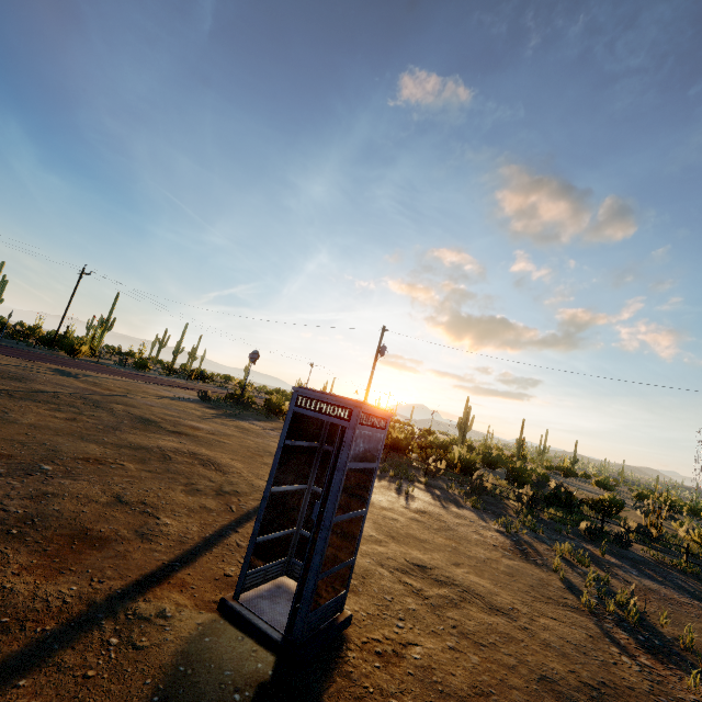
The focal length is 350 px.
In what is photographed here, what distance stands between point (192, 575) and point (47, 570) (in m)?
1.56

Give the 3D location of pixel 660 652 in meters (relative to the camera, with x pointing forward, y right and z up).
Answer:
(6.11, 5.39, -5.24)

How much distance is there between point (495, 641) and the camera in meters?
4.98

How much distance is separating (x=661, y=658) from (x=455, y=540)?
13.9ft

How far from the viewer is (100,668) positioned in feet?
9.70

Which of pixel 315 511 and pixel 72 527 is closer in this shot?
pixel 315 511

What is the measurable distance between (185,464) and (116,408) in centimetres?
655

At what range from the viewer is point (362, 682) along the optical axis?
353cm

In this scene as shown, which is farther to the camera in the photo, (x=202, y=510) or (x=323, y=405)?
(x=202, y=510)

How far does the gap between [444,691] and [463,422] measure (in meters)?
49.1

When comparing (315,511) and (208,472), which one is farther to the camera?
(208,472)

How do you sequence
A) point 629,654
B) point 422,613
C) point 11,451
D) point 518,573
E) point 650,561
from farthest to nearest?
1. point 650,561
2. point 518,573
3. point 11,451
4. point 629,654
5. point 422,613

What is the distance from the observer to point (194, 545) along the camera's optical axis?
5.41 metres

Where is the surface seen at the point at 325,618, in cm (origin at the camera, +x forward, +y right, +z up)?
(405, -30, -309)

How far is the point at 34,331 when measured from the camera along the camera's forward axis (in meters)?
45.3

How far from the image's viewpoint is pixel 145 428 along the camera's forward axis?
12172 millimetres

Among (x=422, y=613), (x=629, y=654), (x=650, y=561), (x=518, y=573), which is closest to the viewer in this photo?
(x=422, y=613)

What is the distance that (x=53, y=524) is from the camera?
491cm

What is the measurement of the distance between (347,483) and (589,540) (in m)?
15.5

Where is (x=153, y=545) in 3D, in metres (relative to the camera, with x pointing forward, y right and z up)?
(5.05, -2.85, -2.80)

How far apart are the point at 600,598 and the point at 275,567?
25.6ft

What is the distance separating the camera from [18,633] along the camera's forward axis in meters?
3.06

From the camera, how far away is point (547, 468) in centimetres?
6881
